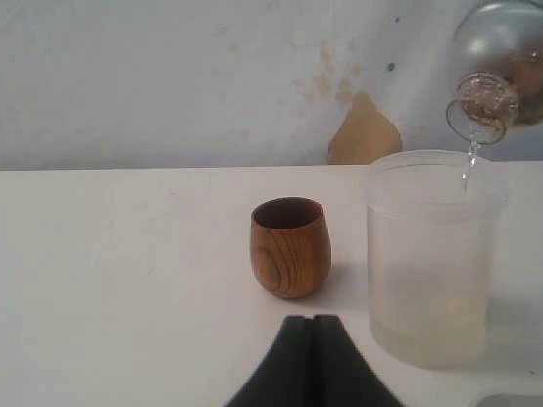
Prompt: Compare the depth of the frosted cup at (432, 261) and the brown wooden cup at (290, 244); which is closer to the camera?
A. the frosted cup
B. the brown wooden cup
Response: A

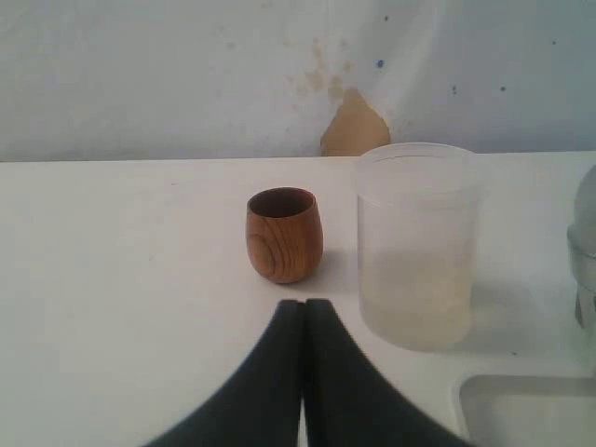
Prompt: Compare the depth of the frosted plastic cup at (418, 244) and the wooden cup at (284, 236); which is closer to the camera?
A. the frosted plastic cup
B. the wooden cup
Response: A

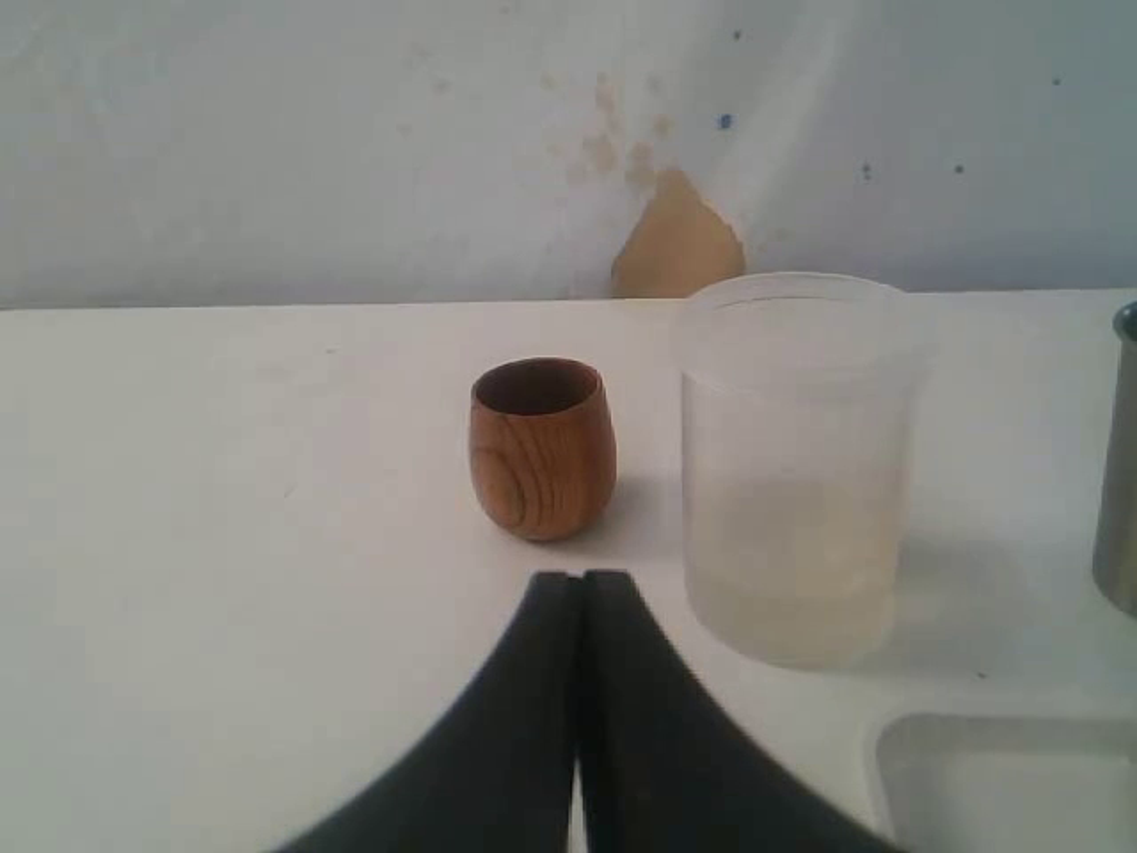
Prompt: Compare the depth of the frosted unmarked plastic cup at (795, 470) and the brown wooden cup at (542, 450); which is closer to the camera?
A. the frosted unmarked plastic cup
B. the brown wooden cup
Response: A

